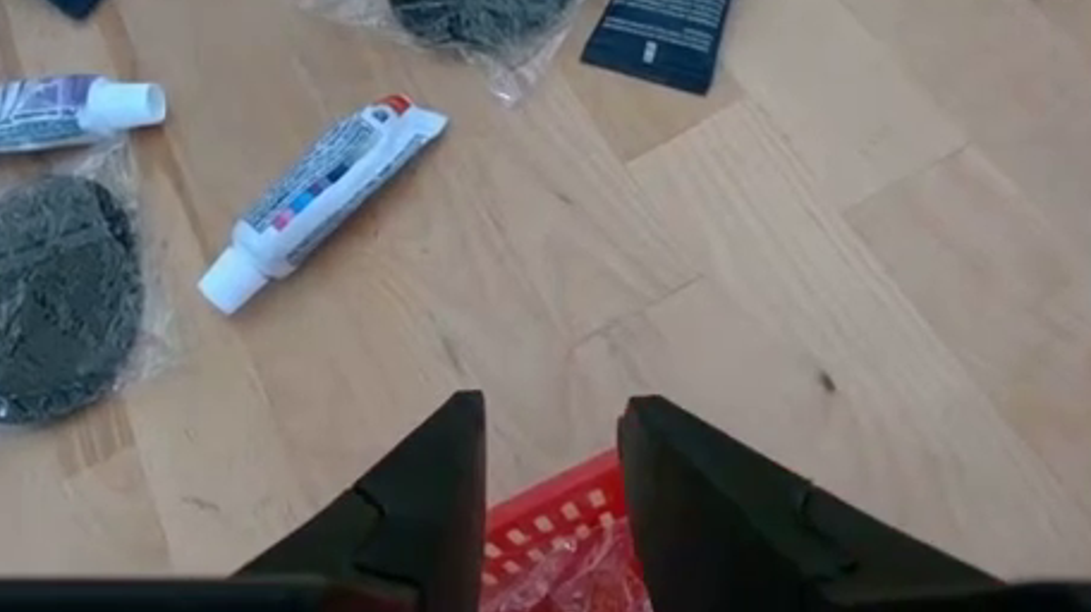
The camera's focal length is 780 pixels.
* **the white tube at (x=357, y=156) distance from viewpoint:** 26 cm
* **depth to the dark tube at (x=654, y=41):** 26 cm
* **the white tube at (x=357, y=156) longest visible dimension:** 10 cm
